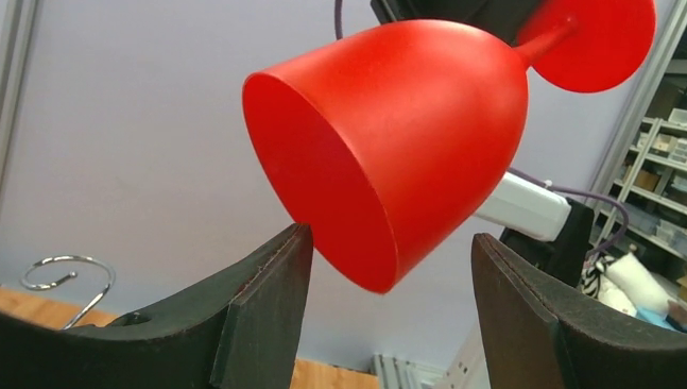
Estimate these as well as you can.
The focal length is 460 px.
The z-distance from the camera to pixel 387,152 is 0.12 m.
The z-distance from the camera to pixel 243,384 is 0.09 m.
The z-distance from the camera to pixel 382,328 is 0.93 m.
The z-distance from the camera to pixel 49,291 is 0.88 m.
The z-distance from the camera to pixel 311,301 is 0.90 m.
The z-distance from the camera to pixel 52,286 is 0.84 m.
